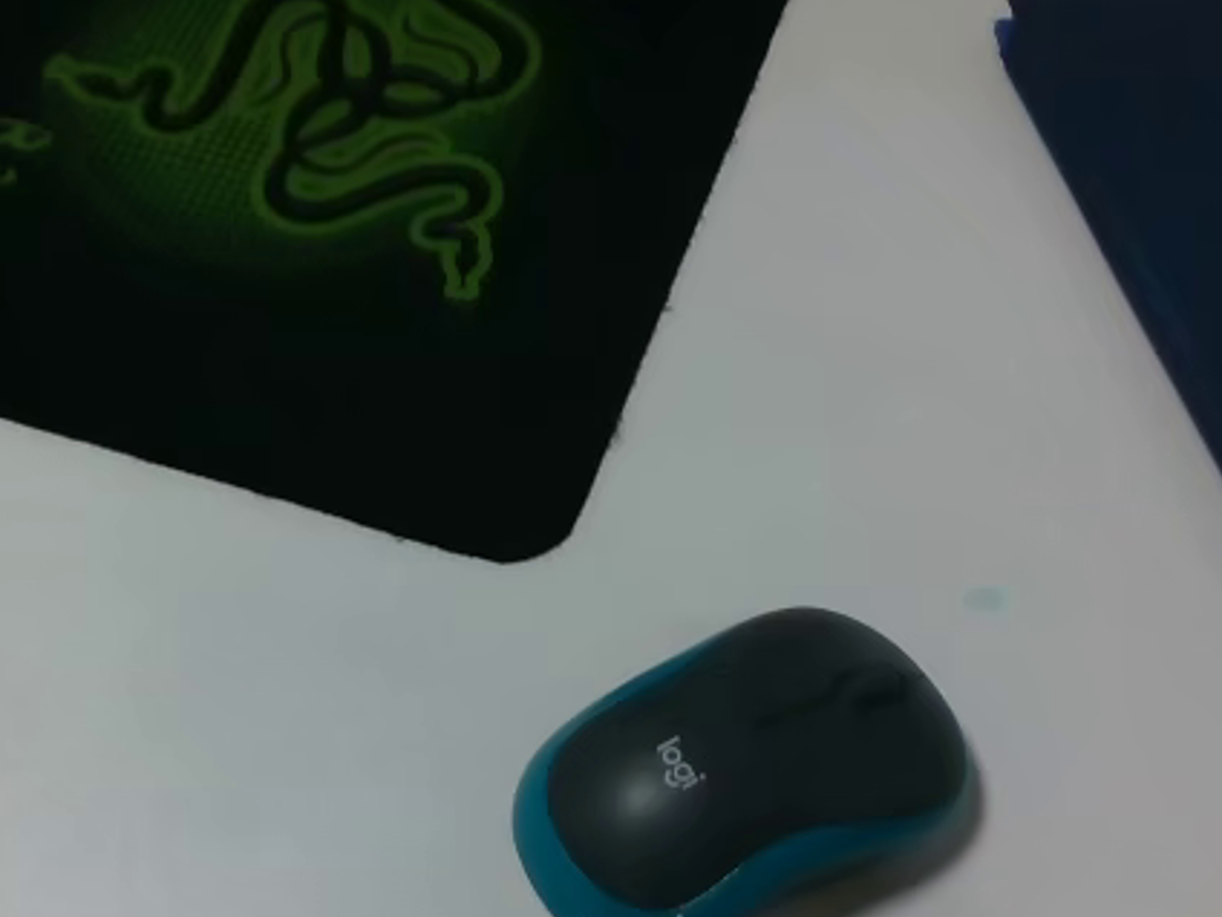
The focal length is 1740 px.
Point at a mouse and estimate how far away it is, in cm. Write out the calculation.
Pixel: (745, 785)
Opposite edges: (542, 896), (932, 686)
Size in pixels = √((932 − 542)² + (896 − 686)²) = 443 px
Physical size ≈ 9.3 cm
Distance = focal length × physical size ÷ size in pixels = 1740 × 9.3 ÷ 443 = 36.5 cm
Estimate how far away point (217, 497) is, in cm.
42.4
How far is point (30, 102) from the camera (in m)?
0.497
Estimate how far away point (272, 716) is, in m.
0.392
